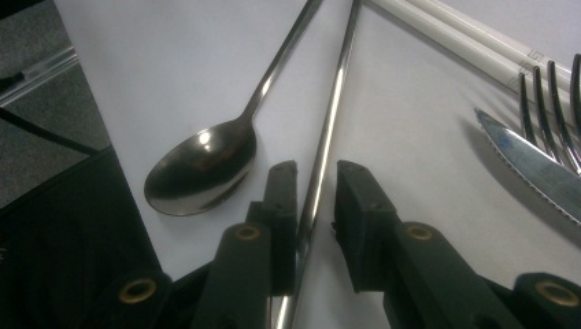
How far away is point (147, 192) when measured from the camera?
10.6 centimetres

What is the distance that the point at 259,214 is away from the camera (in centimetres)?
7.9

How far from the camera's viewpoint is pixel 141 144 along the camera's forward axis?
135mm

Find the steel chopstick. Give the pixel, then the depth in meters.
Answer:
(328, 129), 0.125 meters

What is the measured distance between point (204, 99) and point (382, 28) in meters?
0.089

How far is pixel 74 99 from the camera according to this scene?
956 millimetres

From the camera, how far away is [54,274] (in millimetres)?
184

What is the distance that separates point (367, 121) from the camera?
0.408 ft

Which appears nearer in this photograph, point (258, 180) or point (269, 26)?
point (258, 180)

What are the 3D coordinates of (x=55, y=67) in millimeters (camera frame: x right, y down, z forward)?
(-800, -331, 1007)

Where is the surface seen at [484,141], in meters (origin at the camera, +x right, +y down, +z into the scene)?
(0.076, -0.009, 0.115)

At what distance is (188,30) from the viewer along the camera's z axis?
0.153 m

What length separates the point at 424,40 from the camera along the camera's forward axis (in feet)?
0.438

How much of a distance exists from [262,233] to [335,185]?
5.6 centimetres

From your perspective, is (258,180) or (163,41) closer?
(258,180)

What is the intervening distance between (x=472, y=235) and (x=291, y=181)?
7.0 centimetres

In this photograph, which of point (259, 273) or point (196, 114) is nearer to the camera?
point (259, 273)

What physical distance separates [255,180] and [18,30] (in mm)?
1445

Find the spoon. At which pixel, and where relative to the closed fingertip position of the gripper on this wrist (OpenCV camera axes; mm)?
(199, 165), offset (-44, -6, 4)
